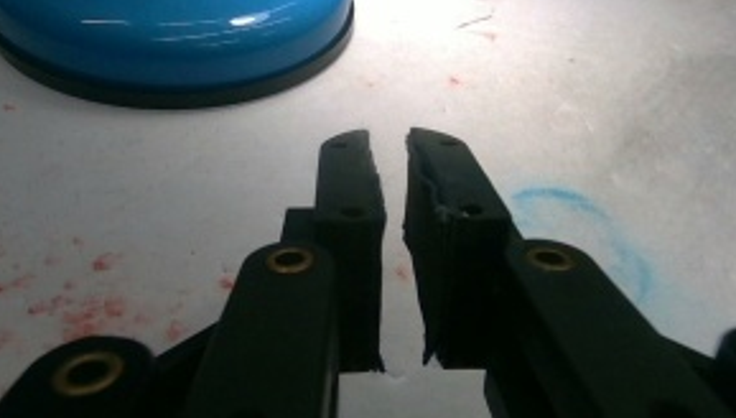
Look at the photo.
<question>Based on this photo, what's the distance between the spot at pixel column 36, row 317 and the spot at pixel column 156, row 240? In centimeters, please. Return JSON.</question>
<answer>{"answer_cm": 3.4}</answer>
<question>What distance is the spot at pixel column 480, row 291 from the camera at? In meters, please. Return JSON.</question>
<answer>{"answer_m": 0.084}</answer>
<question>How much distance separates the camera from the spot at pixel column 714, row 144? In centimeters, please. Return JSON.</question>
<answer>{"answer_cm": 21.1}</answer>
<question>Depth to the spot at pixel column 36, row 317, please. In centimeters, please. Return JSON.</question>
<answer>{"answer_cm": 12.9}</answer>
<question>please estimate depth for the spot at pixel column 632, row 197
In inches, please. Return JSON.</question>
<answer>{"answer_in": 7.3}</answer>
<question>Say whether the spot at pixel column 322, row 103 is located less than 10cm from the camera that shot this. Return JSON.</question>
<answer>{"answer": false}</answer>
